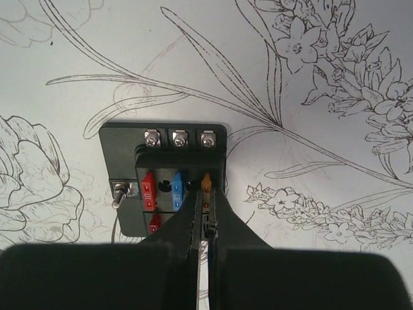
the spot at <2, 267> depth (from camera)	0.032 meters
the orange fuse near <207, 182> depth (from camera)	0.146 meters
the spot at <299, 52> depth (from camera)	0.131 meters
the fuse box near <161, 176> depth (from camera)	0.153 meters
the spot at <179, 223> depth (from camera)	0.094 meters
the spot at <376, 44> depth (from camera)	0.127 meters
straight-line distance the fuse box near <161, 176> to the orange fuse near <207, 182>	0.026 meters
depth difference (the spot at <40, 210> farther than the spot at <300, 141>)	0.038 meters
